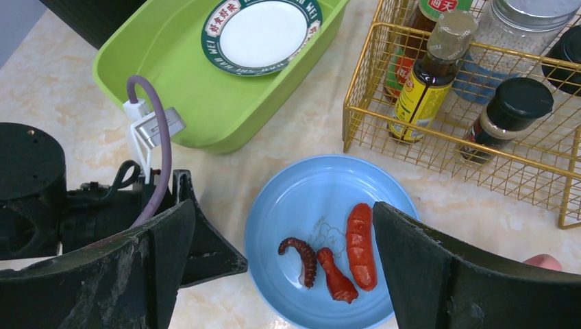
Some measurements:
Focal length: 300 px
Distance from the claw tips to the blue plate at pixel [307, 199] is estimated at 22.9 cm.
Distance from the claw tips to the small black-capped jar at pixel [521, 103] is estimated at 22.2 cm.
